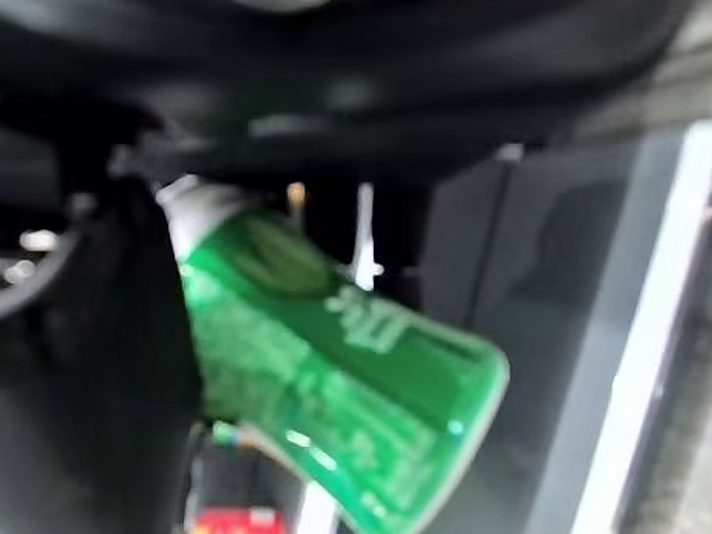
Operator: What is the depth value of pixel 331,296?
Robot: 3.6 in
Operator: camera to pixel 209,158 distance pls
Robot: 2.7 in
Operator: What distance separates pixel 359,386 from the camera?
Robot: 3.3 in
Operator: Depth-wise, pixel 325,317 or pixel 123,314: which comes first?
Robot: pixel 123,314
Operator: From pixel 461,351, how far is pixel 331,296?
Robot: 1.1 in
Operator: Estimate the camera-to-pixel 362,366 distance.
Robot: 3.3 in
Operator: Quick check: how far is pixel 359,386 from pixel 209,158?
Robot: 1.8 in
